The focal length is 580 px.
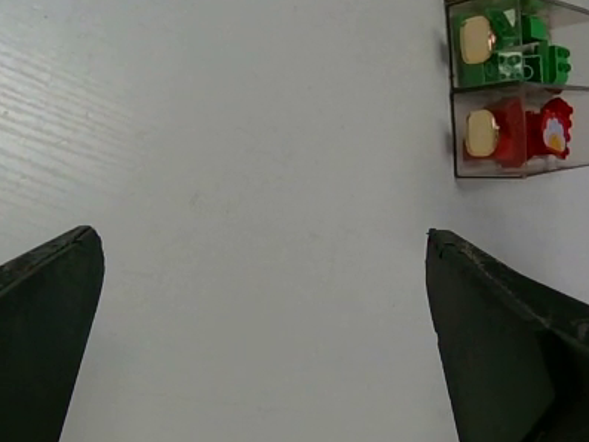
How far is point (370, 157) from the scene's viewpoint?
0.444m

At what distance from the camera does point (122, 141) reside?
0.305 m

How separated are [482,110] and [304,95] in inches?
6.91

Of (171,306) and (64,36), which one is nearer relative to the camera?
(64,36)

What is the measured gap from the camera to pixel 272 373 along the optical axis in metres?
0.384

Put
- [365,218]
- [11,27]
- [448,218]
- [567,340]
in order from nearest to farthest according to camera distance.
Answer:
[567,340], [11,27], [365,218], [448,218]

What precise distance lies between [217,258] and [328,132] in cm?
12.7

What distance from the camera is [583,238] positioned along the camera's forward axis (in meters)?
0.731

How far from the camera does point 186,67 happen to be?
329 mm

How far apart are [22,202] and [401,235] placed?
295 mm

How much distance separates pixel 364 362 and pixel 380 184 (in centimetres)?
13.5

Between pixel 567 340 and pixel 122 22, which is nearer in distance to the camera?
pixel 567 340

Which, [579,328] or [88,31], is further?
[88,31]

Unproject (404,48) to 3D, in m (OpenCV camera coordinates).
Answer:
(0.090, -0.142, 0.471)

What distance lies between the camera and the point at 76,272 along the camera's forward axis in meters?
0.133

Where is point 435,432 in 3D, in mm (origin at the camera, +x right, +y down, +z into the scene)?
(121, 180, 514)

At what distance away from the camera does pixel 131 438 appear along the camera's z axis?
317 mm

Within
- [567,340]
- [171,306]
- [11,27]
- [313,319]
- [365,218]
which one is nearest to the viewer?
[567,340]

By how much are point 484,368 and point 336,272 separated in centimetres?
31.4

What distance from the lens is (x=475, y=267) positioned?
0.114 m

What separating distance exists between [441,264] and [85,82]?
22.3 cm

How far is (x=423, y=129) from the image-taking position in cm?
49.2

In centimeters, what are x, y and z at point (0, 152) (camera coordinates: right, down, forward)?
(-13.6, -3.2, 26.4)
